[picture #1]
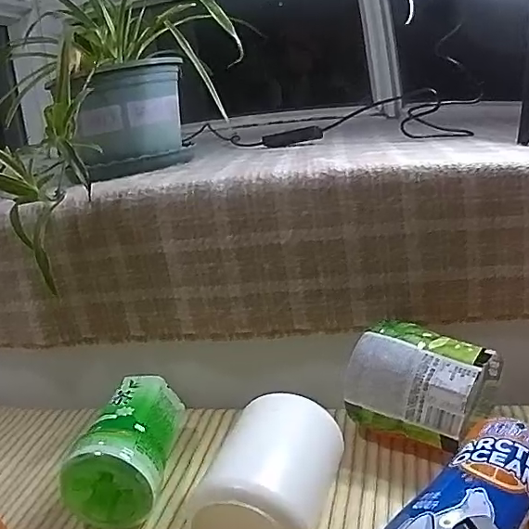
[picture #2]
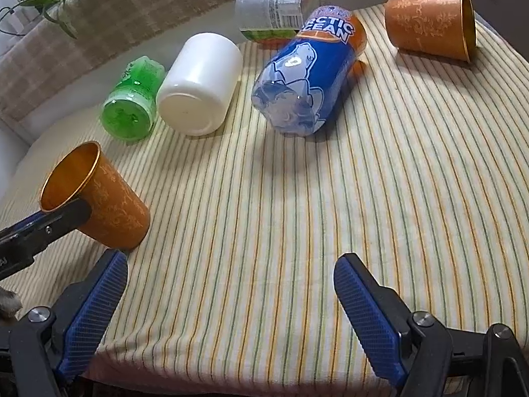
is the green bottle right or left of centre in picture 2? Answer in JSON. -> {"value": "left"}
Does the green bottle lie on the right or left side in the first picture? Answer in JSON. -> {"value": "left"}
